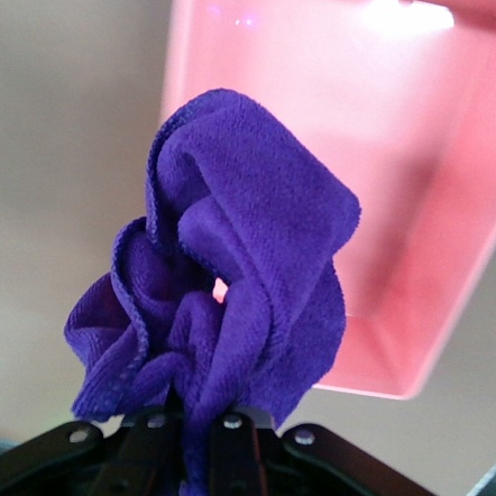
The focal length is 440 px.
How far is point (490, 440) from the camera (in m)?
0.546
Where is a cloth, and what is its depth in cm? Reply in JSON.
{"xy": [247, 212], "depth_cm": 13.3}
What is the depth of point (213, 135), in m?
0.142
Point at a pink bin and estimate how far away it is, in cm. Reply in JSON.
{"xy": [426, 77], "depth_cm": 34.5}
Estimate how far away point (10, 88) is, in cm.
35.6
